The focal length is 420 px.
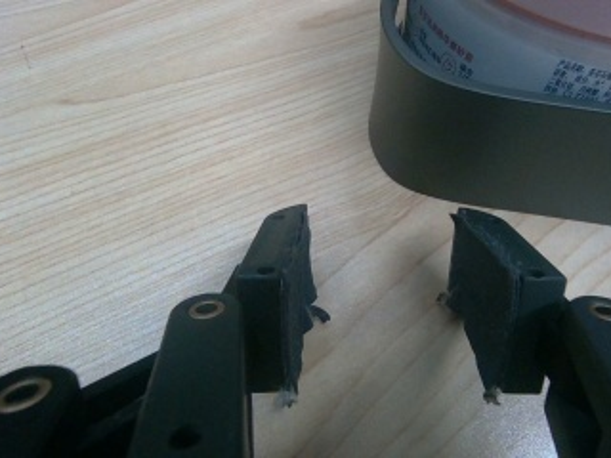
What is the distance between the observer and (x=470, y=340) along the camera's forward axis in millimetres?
88

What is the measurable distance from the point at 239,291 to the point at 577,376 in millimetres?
55

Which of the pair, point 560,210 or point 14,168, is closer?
point 560,210

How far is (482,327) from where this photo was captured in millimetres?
78

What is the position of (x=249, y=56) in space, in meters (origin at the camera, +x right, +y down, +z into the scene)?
(-0.021, -0.065, 0.157)

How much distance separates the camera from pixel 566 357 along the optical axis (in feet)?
0.204

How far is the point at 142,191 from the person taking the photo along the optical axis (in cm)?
12.9

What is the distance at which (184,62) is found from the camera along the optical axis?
0.515 ft

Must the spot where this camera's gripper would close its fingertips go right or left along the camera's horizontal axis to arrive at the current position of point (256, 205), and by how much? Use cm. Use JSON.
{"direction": "left", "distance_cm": 3.4}

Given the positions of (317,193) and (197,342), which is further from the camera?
(317,193)

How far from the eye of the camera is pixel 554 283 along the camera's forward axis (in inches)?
2.55

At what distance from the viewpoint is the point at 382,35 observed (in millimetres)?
96

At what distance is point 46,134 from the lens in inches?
5.58

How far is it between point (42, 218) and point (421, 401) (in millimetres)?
115

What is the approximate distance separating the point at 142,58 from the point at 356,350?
0.431 feet

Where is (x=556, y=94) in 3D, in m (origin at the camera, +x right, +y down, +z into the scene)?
(0.056, -0.030, 0.087)

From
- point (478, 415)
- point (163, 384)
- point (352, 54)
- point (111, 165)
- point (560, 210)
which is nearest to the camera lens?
point (163, 384)

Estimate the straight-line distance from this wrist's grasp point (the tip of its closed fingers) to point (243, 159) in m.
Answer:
0.053

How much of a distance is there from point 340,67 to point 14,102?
0.113 metres

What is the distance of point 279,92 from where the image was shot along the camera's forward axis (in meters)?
0.147

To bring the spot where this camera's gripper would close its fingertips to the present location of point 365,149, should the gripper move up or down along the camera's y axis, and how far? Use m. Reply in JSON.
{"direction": "up", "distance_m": 0.033}

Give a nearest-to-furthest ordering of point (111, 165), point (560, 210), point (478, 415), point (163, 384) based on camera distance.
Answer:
point (163, 384) < point (478, 415) < point (560, 210) < point (111, 165)

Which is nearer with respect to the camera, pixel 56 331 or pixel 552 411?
pixel 552 411

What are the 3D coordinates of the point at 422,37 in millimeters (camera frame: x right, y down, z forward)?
(31, -50, 105)

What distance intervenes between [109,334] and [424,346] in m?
0.078

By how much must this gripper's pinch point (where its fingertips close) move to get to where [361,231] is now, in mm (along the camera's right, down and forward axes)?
(-4, -7, 5)

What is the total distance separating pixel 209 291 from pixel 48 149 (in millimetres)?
75
